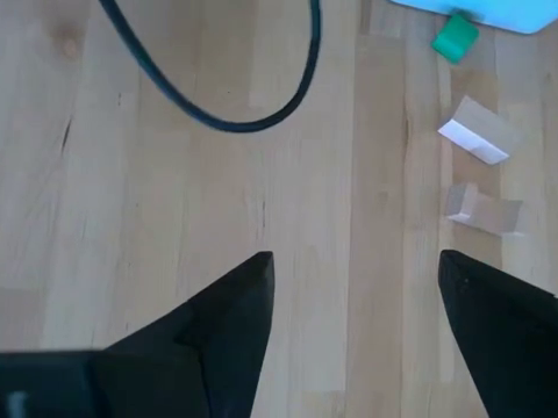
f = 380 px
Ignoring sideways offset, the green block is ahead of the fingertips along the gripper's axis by 29 cm.
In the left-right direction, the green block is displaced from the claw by 12 cm right.
